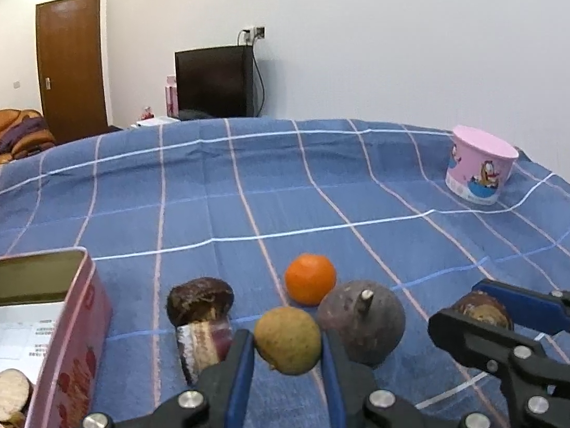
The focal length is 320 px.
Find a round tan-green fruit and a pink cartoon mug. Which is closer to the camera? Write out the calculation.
Round tan-green fruit: pixel (288, 336), depth: about 10.9 cm
Pink cartoon mug: pixel (481, 160), depth: about 33.8 cm
Depths: 10.9 < 33.8
Answer: round tan-green fruit
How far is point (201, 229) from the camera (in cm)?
28.5
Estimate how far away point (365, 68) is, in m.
1.09
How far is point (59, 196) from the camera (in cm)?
32.3
